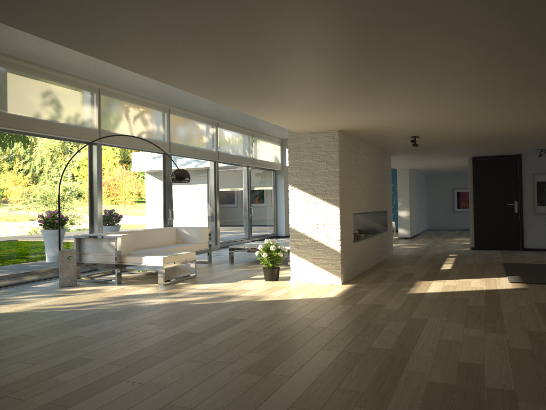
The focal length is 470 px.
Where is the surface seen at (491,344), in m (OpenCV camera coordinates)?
(1.56, 1.03, 3.37)

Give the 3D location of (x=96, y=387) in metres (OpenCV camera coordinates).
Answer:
(-1.01, 1.07, 2.70)

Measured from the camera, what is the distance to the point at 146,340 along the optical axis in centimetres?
363

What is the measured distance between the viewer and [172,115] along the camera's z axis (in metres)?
9.51

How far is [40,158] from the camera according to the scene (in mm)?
6824

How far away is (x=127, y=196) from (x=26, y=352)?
517cm

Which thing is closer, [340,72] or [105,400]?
[105,400]

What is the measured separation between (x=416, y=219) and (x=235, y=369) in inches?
488

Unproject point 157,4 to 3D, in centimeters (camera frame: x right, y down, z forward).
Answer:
(-53, -90, 218)

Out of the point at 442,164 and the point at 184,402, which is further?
the point at 442,164

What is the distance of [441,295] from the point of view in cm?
516

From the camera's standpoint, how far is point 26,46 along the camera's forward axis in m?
5.88

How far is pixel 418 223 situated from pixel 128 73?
418 inches

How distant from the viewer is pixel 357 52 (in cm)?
292

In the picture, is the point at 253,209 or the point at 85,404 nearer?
the point at 85,404

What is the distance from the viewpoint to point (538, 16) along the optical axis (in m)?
2.40

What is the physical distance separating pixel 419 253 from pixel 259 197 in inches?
217

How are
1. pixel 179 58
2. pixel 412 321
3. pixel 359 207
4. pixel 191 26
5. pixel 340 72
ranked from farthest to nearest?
pixel 359 207 > pixel 412 321 > pixel 340 72 > pixel 179 58 > pixel 191 26

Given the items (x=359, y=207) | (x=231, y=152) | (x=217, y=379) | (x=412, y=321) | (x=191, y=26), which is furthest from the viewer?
(x=231, y=152)

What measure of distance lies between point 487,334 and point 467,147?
526cm

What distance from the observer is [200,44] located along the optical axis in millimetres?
2730

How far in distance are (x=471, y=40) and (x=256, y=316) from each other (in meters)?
2.86

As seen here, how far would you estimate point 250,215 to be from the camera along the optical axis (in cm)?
1285
